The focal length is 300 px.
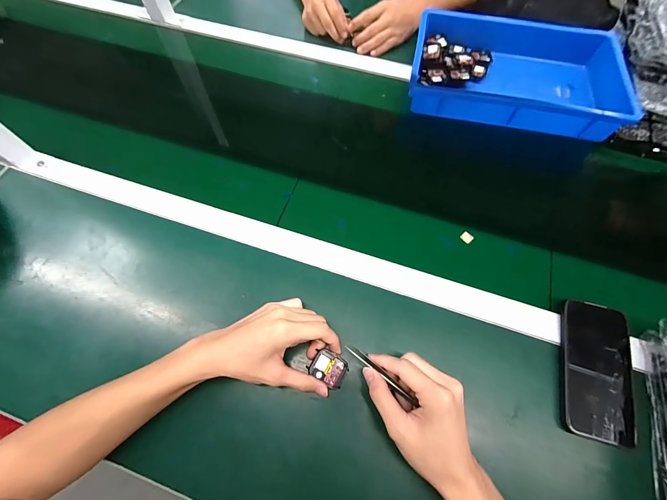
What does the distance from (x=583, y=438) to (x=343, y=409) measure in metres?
0.276

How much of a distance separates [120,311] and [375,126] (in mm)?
531

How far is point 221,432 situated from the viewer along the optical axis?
0.337 meters

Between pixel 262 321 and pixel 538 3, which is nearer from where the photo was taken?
pixel 262 321

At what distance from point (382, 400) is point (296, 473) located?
5.03 inches

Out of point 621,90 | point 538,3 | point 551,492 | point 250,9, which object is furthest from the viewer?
point 250,9

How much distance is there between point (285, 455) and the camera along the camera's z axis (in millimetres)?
335

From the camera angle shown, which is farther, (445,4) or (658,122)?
(445,4)

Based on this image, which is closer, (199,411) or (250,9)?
(199,411)

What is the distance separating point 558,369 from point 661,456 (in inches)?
4.75

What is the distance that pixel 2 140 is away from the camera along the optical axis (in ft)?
1.568

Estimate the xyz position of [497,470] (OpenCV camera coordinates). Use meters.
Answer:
(0.186, 0.251, 0.339)

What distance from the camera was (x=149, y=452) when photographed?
337mm

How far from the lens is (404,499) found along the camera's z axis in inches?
12.61

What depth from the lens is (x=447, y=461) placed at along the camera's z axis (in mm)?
284

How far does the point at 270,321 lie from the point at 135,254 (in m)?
0.266

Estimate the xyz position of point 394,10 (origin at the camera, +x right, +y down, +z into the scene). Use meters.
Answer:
(0.126, -0.497, 0.620)

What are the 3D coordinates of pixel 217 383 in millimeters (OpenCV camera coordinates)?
(-137, 159, 354)

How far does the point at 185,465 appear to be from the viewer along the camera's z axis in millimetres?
329

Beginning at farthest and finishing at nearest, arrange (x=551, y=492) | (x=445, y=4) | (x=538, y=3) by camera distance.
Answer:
(x=445, y=4)
(x=538, y=3)
(x=551, y=492)

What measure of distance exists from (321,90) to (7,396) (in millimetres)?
667

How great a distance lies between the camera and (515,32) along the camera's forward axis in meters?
0.606

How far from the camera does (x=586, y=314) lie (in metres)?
0.388
